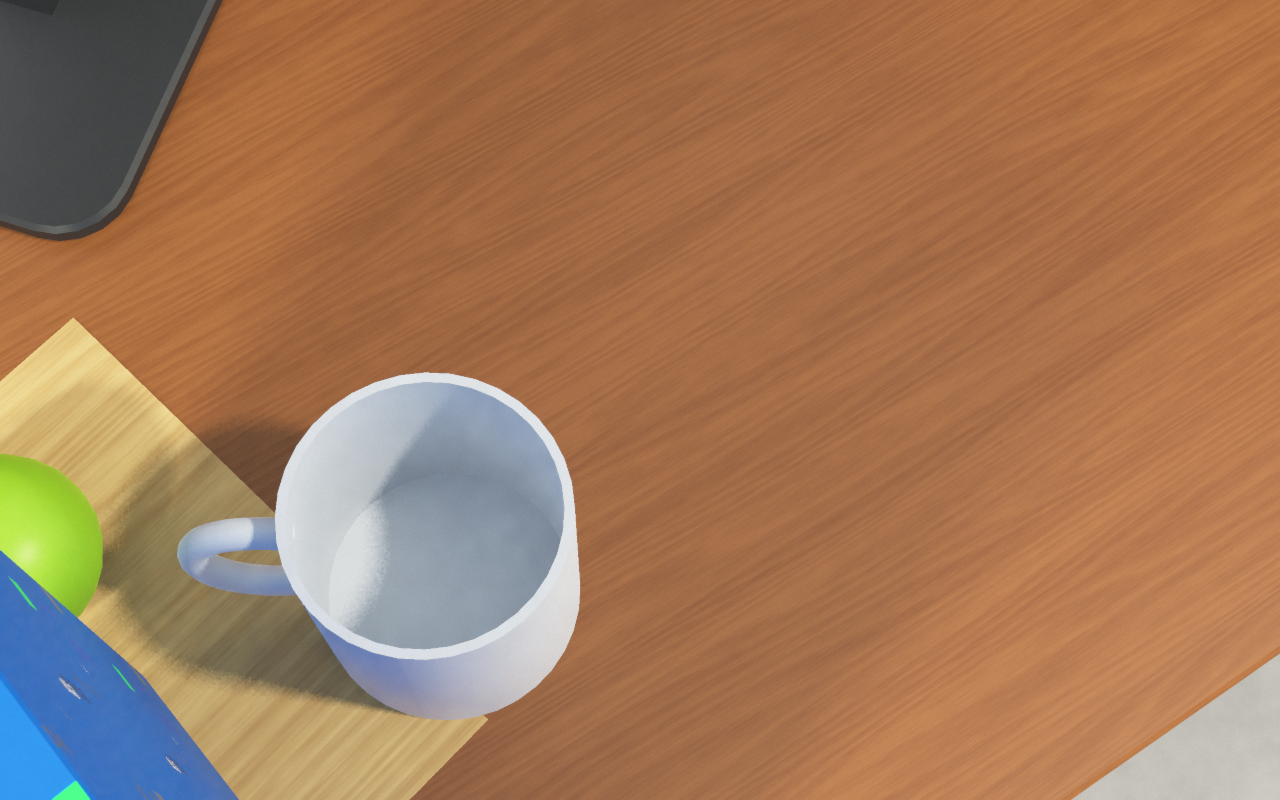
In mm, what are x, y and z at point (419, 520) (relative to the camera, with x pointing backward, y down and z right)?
(-646, 41, -75)

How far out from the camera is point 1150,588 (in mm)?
646

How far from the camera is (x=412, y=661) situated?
0.54m

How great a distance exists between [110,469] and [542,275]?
0.544ft

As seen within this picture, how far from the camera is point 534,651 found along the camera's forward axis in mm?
587

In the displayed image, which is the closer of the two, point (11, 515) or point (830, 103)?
point (11, 515)

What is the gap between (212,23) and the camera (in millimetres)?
717

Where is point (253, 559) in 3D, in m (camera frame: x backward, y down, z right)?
(-0.645, 0.054, -0.132)

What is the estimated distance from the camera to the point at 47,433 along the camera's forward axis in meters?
0.66

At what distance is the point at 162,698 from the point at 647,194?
0.25m

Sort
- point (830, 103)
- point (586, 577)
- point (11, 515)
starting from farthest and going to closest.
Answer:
point (830, 103) → point (586, 577) → point (11, 515)

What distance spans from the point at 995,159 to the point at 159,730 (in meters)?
0.37

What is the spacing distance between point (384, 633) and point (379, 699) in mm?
22

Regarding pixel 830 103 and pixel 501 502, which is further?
pixel 830 103

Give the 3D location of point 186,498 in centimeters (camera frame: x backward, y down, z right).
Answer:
(-65.2, 3.4, -15.6)

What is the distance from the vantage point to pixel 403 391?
1.880ft

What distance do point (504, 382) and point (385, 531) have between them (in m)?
0.07

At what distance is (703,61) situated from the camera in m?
0.71

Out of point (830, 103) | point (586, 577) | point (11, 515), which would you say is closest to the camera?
point (11, 515)

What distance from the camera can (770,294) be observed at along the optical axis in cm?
68.1

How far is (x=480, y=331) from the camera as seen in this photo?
2.215 ft

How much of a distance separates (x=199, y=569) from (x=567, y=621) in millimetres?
117

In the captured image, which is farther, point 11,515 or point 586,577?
point 586,577
